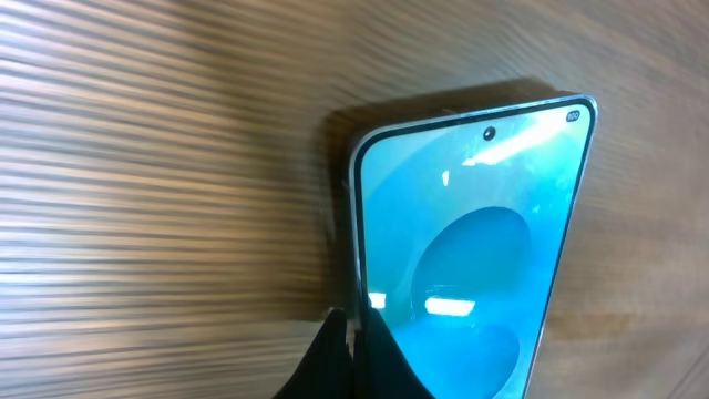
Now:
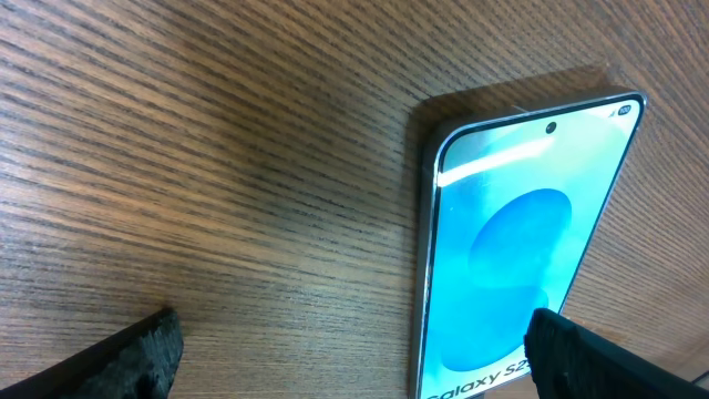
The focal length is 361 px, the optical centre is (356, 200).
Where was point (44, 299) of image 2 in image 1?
out of view
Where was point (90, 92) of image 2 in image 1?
out of view
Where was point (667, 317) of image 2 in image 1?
[686, 277]
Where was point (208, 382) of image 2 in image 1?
out of view
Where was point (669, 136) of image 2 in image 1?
[558, 41]
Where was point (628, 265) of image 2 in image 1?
[588, 229]
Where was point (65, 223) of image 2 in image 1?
out of view
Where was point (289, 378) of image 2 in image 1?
out of view
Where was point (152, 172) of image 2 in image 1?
out of view
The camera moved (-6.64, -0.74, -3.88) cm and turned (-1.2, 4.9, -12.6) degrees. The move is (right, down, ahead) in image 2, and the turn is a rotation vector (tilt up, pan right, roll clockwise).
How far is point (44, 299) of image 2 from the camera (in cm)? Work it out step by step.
Same point in image 1: out of view, so can't triangulate
Depth by eye ≈ 8.1 cm
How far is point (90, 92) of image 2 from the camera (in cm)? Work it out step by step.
Same point in image 1: out of view, so can't triangulate
Depth by eye ≈ 6.5 cm
